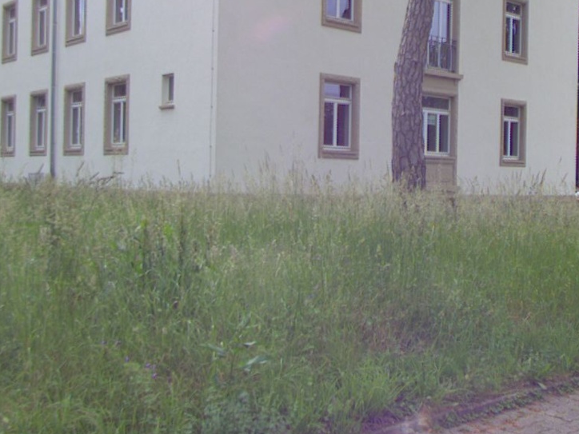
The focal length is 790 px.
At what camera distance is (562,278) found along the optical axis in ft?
22.8

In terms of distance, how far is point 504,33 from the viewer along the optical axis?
2673 centimetres

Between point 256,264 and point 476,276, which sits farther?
point 476,276

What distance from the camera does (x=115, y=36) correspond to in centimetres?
2349

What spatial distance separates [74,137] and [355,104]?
32.5 ft

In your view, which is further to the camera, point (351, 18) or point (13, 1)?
point (13, 1)

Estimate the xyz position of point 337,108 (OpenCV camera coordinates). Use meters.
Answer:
(1.59, -3.44, 25.85)

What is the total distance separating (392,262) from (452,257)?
1.40 metres

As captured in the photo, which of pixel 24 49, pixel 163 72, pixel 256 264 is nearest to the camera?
pixel 256 264

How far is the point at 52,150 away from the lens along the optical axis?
26.9 metres

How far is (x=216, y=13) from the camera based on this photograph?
63.7 feet

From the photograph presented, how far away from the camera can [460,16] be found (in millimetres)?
25210

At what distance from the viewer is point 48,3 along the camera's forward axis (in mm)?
27240

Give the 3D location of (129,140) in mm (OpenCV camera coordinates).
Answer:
(-4571, -2126, 22839)

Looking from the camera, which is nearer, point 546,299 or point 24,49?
point 546,299

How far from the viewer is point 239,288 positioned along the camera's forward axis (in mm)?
5493

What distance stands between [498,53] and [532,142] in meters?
3.54

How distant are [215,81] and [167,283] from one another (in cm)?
1552

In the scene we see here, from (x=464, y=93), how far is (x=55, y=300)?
21942 millimetres

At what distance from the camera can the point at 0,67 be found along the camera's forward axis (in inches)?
1215

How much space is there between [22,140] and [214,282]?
84.4ft

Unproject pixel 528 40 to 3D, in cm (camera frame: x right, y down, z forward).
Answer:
(845, -601, 2765)

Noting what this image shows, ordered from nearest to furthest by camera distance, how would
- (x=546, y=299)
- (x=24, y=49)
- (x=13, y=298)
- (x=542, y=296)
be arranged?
(x=13, y=298) < (x=542, y=296) < (x=546, y=299) < (x=24, y=49)
